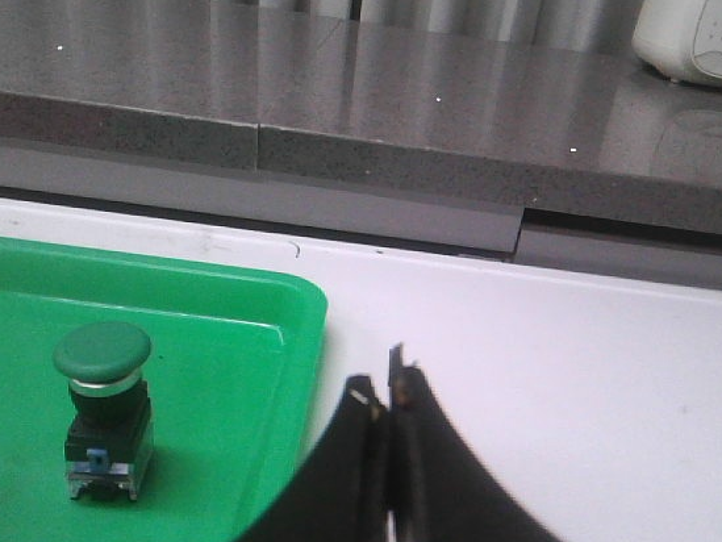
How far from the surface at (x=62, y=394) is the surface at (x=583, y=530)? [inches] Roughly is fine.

11 in.

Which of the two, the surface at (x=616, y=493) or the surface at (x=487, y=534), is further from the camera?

The surface at (x=616, y=493).

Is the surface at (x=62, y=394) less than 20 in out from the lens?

Yes.

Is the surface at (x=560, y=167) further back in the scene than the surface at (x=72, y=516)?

Yes.

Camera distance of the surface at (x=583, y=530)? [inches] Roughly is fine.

13 in.

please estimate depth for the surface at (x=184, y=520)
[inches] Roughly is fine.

12 in.

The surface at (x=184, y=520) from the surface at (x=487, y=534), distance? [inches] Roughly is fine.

10 in.

